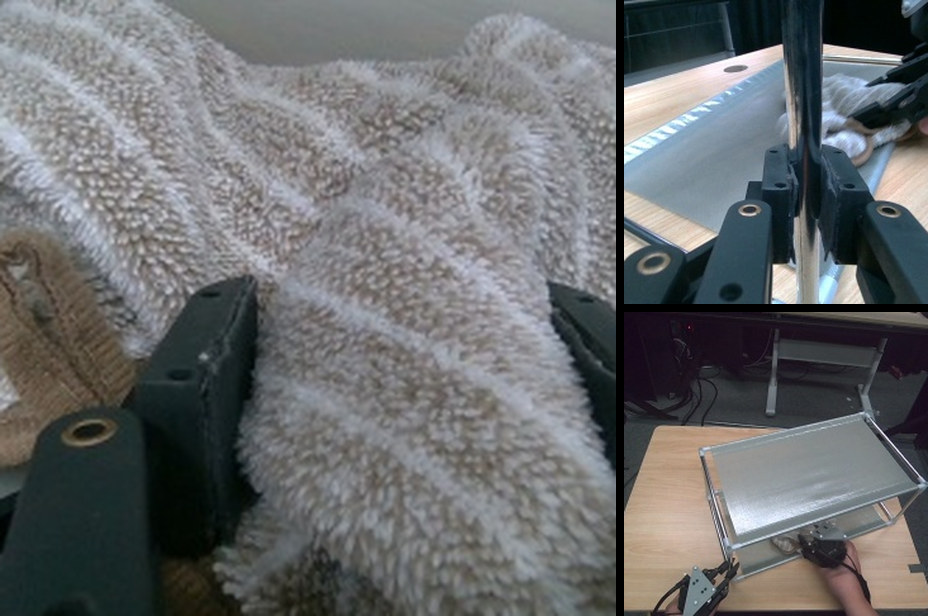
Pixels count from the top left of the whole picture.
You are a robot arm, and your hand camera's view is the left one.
| distant one of the striped sock located at (x=449, y=253), the point at (x=427, y=497) | The striped sock located at (x=449, y=253). |
| distant one of the point at (x=440, y=127), the point at (x=399, y=255) | The point at (x=440, y=127). |
| distant one of the point at (x=236, y=362), the point at (x=326, y=166) | The point at (x=326, y=166). |
| the point at (x=413, y=298) depth from viewpoint | 3.3 in. |
| the point at (x=130, y=250) depth (from camera) | 3.8 in. |
| the point at (x=440, y=127) to the striped sock located at (x=449, y=253) straight line | 1.4 in. |
